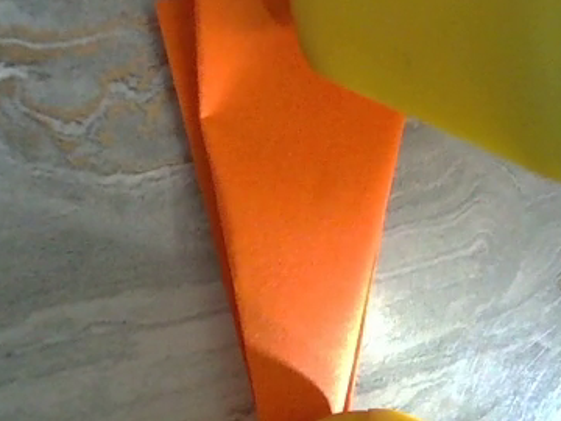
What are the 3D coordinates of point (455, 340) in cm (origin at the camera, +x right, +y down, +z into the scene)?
(3.2, 2.4, 10.8)

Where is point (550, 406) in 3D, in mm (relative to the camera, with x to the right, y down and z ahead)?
(58, 42, 124)

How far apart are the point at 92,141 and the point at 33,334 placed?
2.4cm

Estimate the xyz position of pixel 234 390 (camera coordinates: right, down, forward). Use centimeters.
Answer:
(-0.6, 2.6, 8.9)

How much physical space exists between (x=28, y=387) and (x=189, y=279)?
0.02 meters

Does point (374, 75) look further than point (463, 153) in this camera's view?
No

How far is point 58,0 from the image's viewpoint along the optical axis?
7.1 centimetres

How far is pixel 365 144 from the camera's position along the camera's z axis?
8.7 centimetres

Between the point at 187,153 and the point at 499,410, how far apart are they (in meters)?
0.08

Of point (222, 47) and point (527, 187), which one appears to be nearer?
point (222, 47)

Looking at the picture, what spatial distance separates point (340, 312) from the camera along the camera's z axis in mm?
90

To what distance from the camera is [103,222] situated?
0.08 m

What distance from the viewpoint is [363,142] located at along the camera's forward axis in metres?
0.09

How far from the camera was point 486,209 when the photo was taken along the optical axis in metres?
0.11

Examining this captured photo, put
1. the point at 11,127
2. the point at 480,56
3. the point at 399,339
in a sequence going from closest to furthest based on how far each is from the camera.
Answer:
the point at 480,56 < the point at 11,127 < the point at 399,339

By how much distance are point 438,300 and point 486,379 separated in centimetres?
2.3

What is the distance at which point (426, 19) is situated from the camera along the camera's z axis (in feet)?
0.17

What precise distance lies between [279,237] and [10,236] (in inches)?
1.28

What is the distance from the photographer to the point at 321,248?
3.43 inches

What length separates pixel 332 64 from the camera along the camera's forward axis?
2.63 inches

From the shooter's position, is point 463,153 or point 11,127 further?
point 463,153

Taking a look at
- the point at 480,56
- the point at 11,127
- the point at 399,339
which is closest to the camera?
the point at 480,56
